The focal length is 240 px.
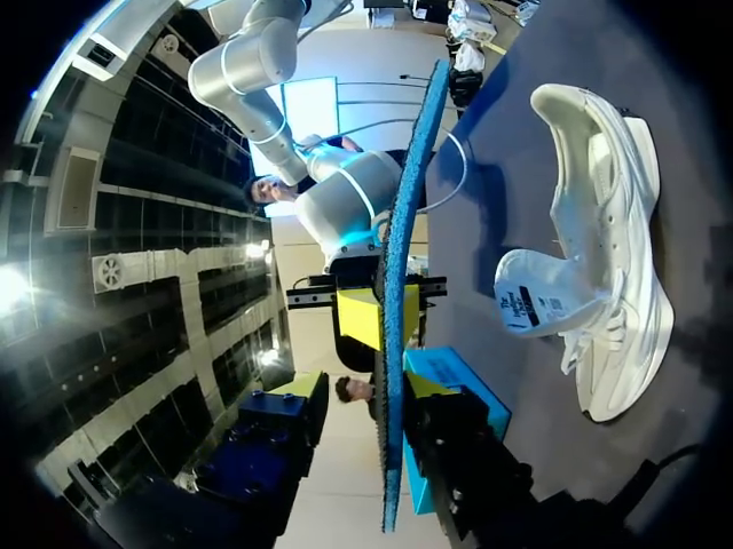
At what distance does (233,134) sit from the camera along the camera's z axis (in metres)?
4.474

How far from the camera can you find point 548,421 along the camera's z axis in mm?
219

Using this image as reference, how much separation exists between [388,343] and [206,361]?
16.985 ft

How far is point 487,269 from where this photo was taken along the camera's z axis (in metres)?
0.458

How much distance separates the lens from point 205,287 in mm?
4125

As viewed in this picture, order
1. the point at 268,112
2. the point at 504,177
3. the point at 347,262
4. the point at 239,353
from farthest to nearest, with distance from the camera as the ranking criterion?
the point at 239,353
the point at 268,112
the point at 504,177
the point at 347,262

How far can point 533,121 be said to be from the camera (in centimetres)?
23.6

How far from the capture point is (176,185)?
3.156m

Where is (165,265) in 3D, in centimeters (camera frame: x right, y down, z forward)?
(-335.6, -24.1, 306.8)

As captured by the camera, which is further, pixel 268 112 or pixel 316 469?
pixel 316 469

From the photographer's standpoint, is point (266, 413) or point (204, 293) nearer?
point (266, 413)

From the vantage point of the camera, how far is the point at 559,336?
0.233 metres

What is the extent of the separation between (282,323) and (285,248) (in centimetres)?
450.0

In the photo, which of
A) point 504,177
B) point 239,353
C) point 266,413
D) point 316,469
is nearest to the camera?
point 266,413

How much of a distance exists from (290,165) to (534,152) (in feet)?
1.887

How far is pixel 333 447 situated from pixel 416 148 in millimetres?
2566

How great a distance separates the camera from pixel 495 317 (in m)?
0.419

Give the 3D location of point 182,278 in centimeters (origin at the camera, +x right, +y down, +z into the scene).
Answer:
(-327.9, -3.0, 348.0)

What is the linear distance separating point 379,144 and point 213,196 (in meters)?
4.107

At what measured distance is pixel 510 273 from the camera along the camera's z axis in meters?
0.141

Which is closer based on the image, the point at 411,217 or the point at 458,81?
the point at 411,217

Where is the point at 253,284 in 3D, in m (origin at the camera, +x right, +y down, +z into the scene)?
(-2.904, 0.106, 5.905)

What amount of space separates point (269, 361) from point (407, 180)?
7.283 m
